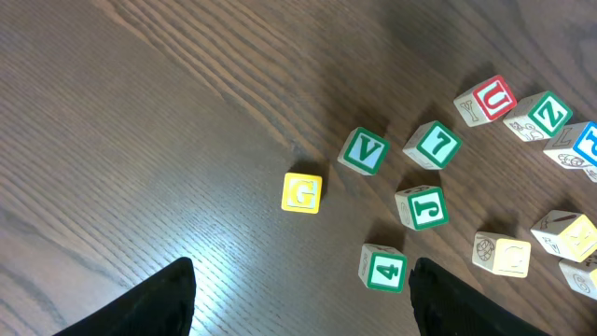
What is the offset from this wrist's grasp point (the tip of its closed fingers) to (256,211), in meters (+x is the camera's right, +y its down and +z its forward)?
(-0.039, 0.005, 0.177)

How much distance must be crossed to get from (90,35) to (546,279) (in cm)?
47.6

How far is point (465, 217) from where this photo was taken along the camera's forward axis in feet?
0.918

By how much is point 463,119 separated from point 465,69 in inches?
1.85

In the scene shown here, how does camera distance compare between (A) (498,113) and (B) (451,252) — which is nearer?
(A) (498,113)

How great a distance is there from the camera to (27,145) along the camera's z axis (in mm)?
266

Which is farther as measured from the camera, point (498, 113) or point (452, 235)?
point (452, 235)

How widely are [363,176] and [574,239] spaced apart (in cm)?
18.3

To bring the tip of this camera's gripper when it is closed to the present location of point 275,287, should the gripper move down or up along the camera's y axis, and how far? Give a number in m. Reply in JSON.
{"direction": "down", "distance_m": 0.074}

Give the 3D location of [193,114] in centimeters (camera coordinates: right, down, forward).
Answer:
(-9.6, -4.9, 27.2)

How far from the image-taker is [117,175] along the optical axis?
0.268 meters

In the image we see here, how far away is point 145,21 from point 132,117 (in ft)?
0.289

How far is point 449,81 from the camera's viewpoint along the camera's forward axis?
282mm

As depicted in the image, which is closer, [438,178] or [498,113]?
[498,113]

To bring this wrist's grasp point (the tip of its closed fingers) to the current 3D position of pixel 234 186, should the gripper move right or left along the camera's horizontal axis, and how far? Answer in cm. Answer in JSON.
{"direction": "left", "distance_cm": 5.8}

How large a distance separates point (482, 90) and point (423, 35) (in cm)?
7.6

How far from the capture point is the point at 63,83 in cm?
26.8

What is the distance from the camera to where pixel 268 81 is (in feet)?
0.901

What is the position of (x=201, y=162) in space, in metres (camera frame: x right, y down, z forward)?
(-0.089, -0.005, 0.271)

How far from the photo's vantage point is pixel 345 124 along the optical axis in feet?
0.909

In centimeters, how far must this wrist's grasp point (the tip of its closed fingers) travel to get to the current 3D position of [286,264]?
18.6

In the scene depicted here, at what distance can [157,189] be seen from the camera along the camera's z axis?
10.61 inches

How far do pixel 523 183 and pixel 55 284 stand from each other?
0.436 metres

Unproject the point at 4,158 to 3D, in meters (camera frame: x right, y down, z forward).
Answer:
(-0.261, -0.009, 0.265)

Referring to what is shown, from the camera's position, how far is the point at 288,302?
0.273m
